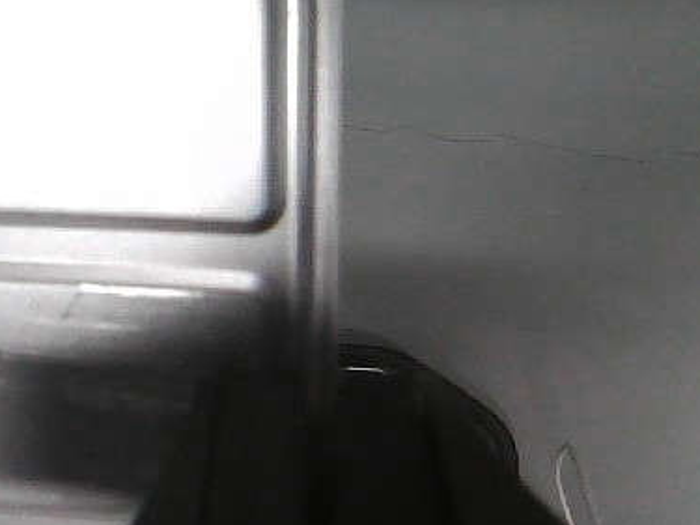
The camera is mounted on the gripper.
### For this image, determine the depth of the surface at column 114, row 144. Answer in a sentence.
The distance between the lens and the surface at column 114, row 144 is 11.4 centimetres.

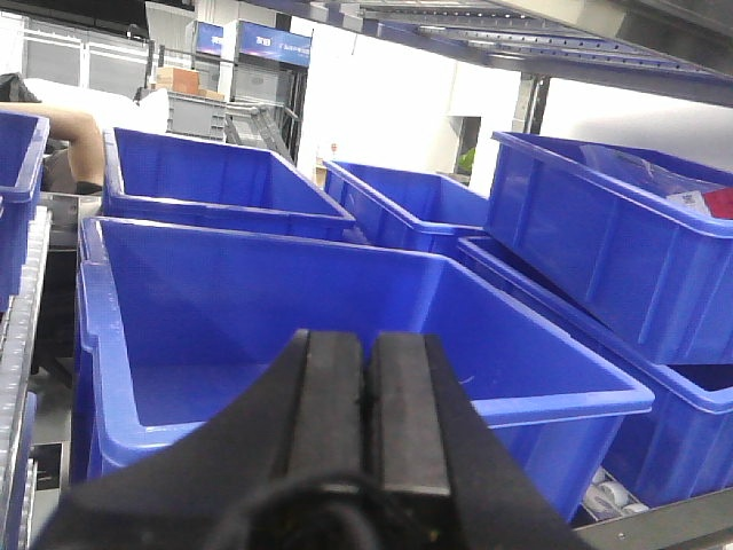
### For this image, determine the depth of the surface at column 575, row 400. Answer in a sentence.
The distance between the lens and the surface at column 575, row 400 is 45.3 centimetres.

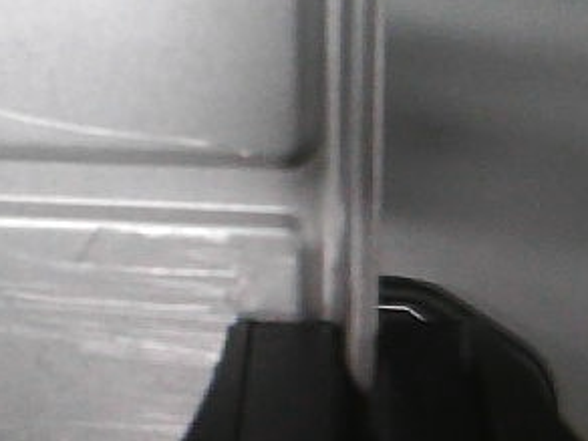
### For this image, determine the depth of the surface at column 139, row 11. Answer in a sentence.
The distance between the lens and the surface at column 139, row 11 is 11.9 centimetres.

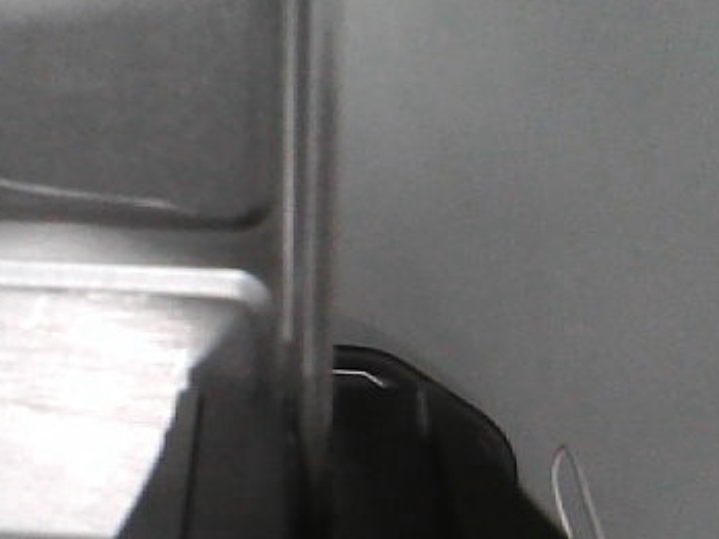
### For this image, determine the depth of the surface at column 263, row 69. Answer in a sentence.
The distance between the lens and the surface at column 263, row 69 is 13.4 centimetres.

